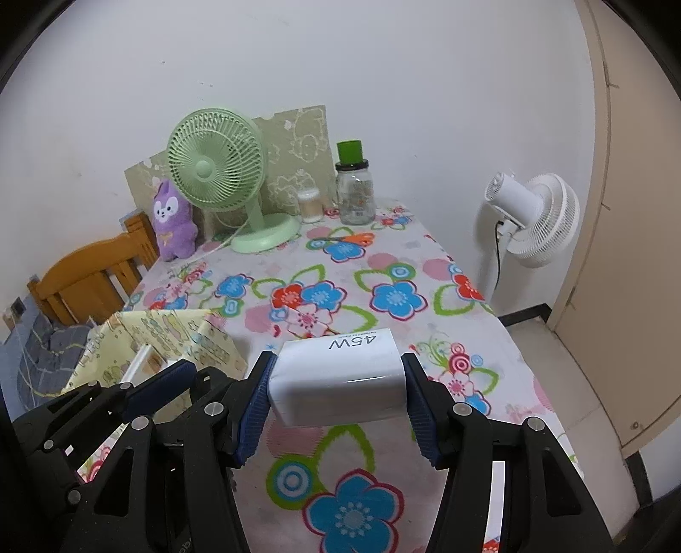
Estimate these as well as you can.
Question: Which would the camera see as farther away: the white charger at x=339, y=381 or pixel x=334, y=505?
Answer: Seen from the camera, of the white charger at x=339, y=381 and pixel x=334, y=505 the further one is pixel x=334, y=505.

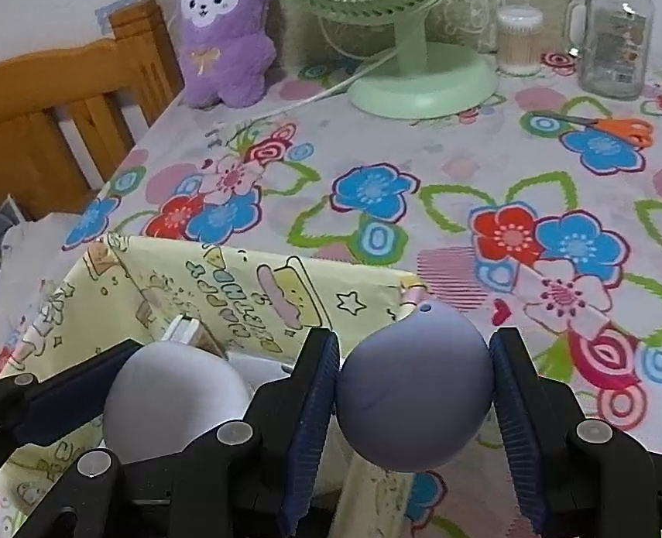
Question: Which would the camera see as farther away: pixel x=233, y=291 or the jar at x=619, y=40?
Answer: Seen from the camera, of pixel x=233, y=291 and the jar at x=619, y=40 the further one is the jar at x=619, y=40.

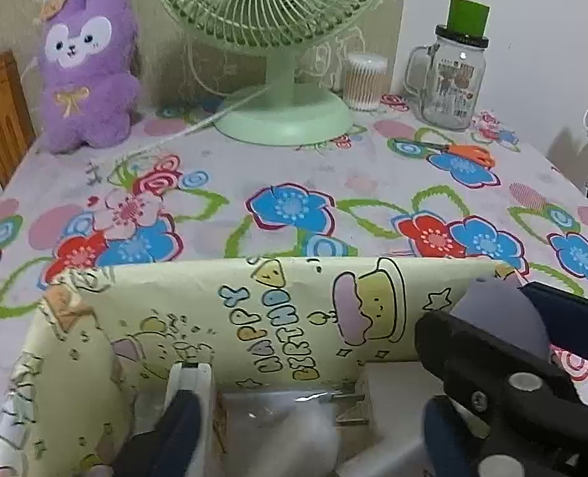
Question: Which would the camera see as farther away: pixel x=129, y=221 or pixel x=61, y=167?
Answer: Seen from the camera, of pixel x=129, y=221 and pixel x=61, y=167 the further one is pixel x=61, y=167.

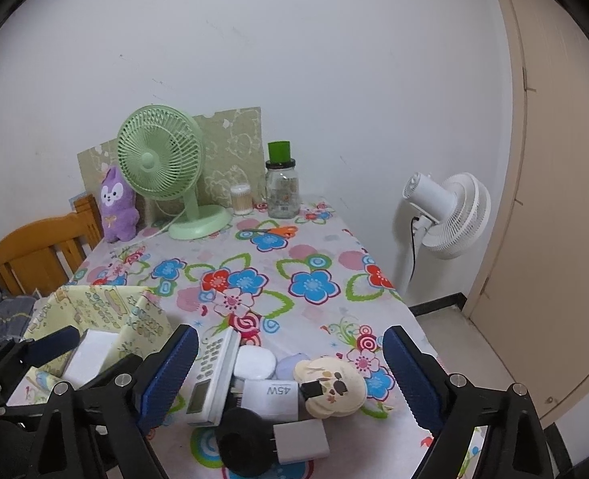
Question: Which would the camera see as farther away: the table at x=315, y=241 or pixel x=157, y=331?
Answer: Seen from the camera, of the table at x=315, y=241 and pixel x=157, y=331 the further one is the table at x=315, y=241.

